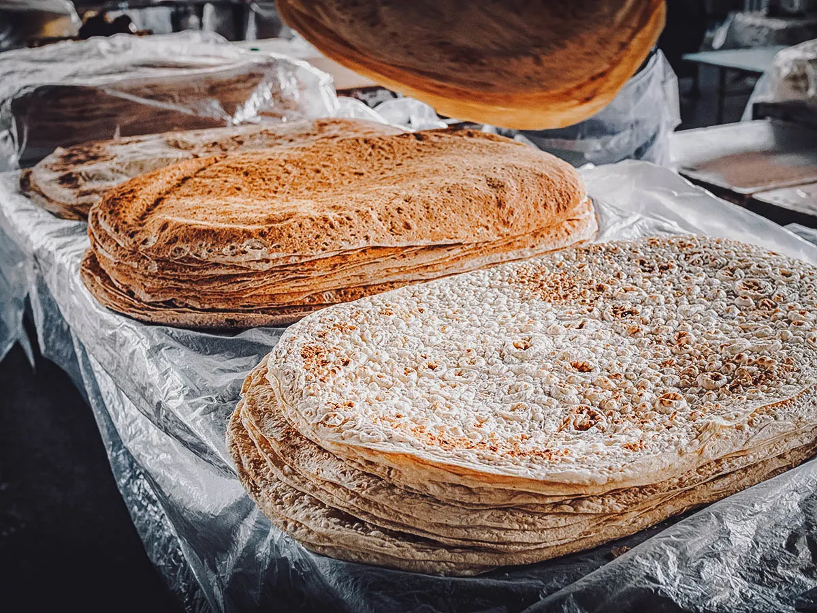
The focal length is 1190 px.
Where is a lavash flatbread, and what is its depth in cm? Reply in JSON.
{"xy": [323, 225], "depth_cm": 125.1}
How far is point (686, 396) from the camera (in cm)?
104.7
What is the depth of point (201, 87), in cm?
177.9
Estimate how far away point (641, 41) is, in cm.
85.2
